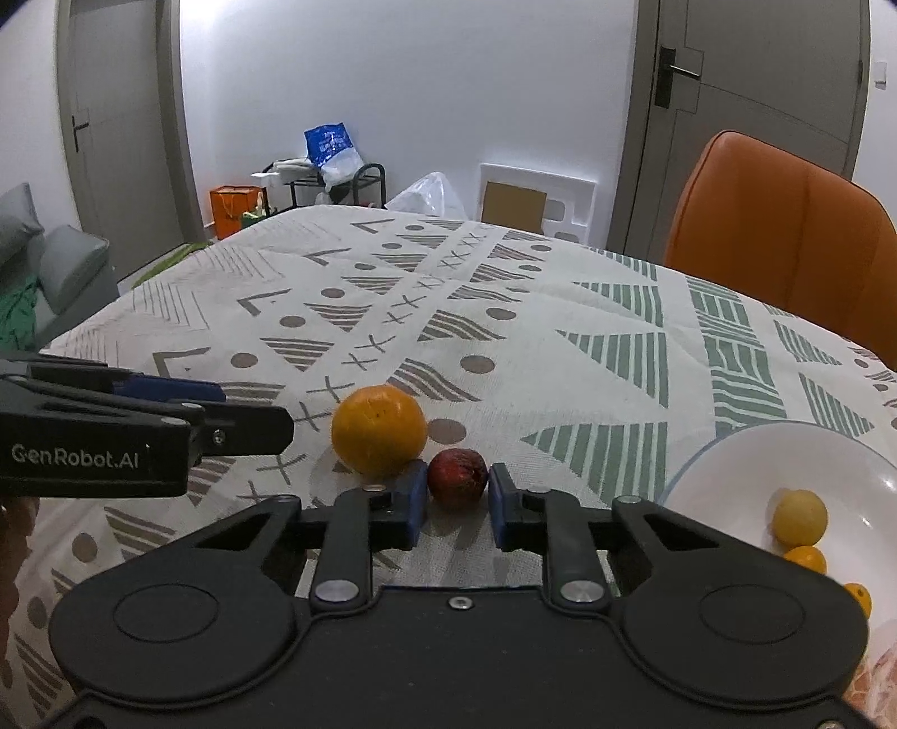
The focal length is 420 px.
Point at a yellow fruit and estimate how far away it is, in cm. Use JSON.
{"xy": [378, 429], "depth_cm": 16.2}
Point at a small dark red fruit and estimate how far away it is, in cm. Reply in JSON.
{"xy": [456, 474], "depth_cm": 15.2}
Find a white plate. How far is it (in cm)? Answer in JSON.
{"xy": [733, 484], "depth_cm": 14.0}
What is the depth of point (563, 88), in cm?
124.4
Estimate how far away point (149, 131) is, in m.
1.679
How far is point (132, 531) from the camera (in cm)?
13.8
